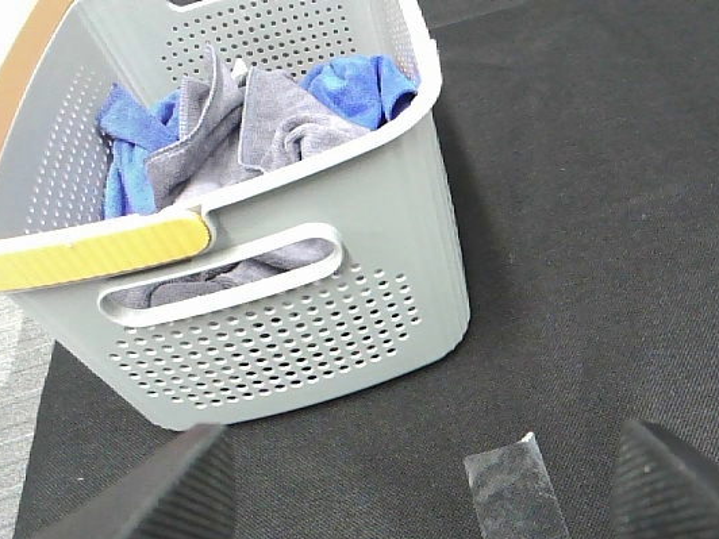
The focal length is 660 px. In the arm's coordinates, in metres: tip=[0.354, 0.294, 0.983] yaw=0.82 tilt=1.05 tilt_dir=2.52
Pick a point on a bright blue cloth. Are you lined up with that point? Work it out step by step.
Bright blue cloth: at (352, 83)
Where the gripper would land if lowered vertically: below the picture
Error right in the picture ~ -0.087 m
Error up in the picture ~ 0.396 m
Picture right, in the arm's axes = (cos(yaw), sin(yaw)) = (cos(0.82), sin(0.82)) = (0.682, 0.731)
Picture up, in the arm's axes = (-sin(yaw), cos(yaw)) = (-0.731, 0.682)
Move = error right * picture right + error up * picture up = -0.087 * (0.682, 0.731) + 0.396 * (-0.731, 0.682) = (-0.349, 0.206) m
Target = tip + move = (0.354, 0.294) + (-0.349, 0.206) = (0.005, 0.500) m
Distance to move = sqrt((-0.349)**2 + 0.206**2) = 0.405 m
Lined up (within 0.02 m)? 0.405 >= 0.02, so no
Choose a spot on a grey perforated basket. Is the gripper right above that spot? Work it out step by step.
Grey perforated basket: at (331, 338)
Where the gripper would land if lowered vertically: below the picture
Error right in the picture ~ -0.088 m
Error up in the picture ~ 0.169 m
Picture right, in the arm's axes = (cos(yaw), sin(yaw)) = (cos(0.82), sin(0.82)) = (0.682, 0.731)
Picture up, in the arm's axes = (-sin(yaw), cos(yaw)) = (-0.731, 0.682)
Move = error right * picture right + error up * picture up = -0.088 * (0.682, 0.731) + 0.169 * (-0.731, 0.682) = (-0.184, 0.051) m
Target = tip + move = (0.354, 0.294) + (-0.184, 0.051) = (0.170, 0.345) m
Distance to move = sqrt((-0.184)**2 + 0.051**2) = 0.191 m
Lined up (within 0.02 m)? 0.191 >= 0.02, so no
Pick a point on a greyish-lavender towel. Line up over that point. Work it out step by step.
Greyish-lavender towel: at (252, 129)
Where the gripper would land if lowered vertically: below the picture
Error right in the picture ~ -0.149 m
Error up in the picture ~ 0.328 m
Picture right, in the arm's axes = (cos(yaw), sin(yaw)) = (cos(0.82), sin(0.82)) = (0.682, 0.731)
Picture up, in the arm's axes = (-sin(yaw), cos(yaw)) = (-0.731, 0.682)
Move = error right * picture right + error up * picture up = -0.149 * (0.682, 0.731) + 0.328 * (-0.731, 0.682) = (-0.341, 0.115) m
Target = tip + move = (0.354, 0.294) + (-0.341, 0.115) = (0.013, 0.409) m
Distance to move = sqrt((-0.341)**2 + 0.115**2) = 0.360 m
Lined up before the move (within 0.02 m)? 0.360 >= 0.02, so no
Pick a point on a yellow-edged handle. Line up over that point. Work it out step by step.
Yellow-edged handle: at (102, 255)
Where the gripper would land if lowered vertically: below the picture
Error right in the picture ~ -0.160 m
Error up in the picture ~ 0.148 m
Picture right, in the arm's axes = (cos(yaw), sin(yaw)) = (cos(0.82), sin(0.82)) = (0.682, 0.731)
Picture up, in the arm's axes = (-sin(yaw), cos(yaw)) = (-0.731, 0.682)
Move = error right * picture right + error up * picture up = -0.160 * (0.682, 0.731) + 0.148 * (-0.731, 0.682) = (-0.217, -0.016) m
Target = tip + move = (0.354, 0.294) + (-0.217, -0.016) = (0.137, 0.278) m
Distance to move = sqrt((-0.217)**2 + (-0.016)**2) = 0.218 m
Lined up before the move (within 0.02 m)? 0.218 >= 0.02, so no
